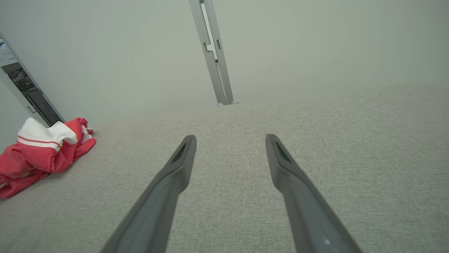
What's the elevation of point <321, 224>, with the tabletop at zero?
About 12.4 cm
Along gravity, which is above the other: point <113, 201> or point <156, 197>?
Point <156, 197>
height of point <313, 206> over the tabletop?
About 12.3 cm
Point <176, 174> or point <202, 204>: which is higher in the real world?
Point <176, 174>
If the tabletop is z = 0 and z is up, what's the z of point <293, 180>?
About 12.3 cm
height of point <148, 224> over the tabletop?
About 13.8 cm
